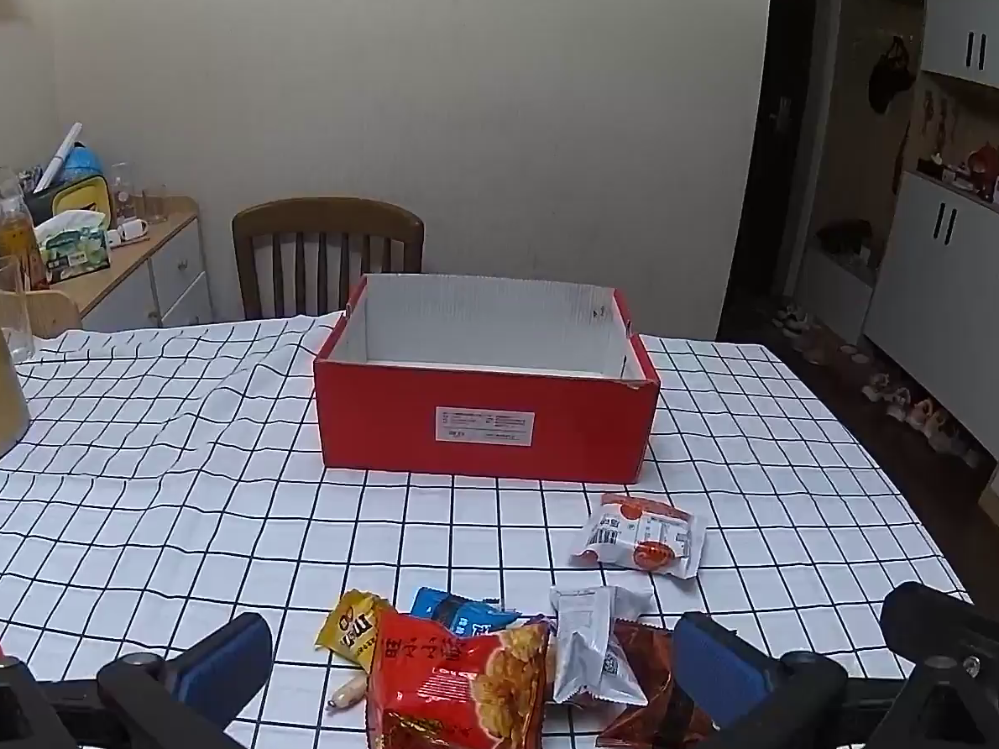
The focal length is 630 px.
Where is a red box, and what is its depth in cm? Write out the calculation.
Position in the image: (481, 376)
Opposite edges: (314, 366), (659, 387)
Span in the image = sqrt((659 - 314)**2 + (387 - 366)**2) = 346 px
Physical span ~ 27.7 cm
Distance = focal length * physical span / span in the image = 630 * 27.7 / 346 = 50.4 cm
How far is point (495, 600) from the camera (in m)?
0.431
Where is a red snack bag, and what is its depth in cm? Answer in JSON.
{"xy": [448, 702], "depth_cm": 30.7}
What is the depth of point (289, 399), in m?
0.645
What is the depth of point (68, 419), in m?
0.603
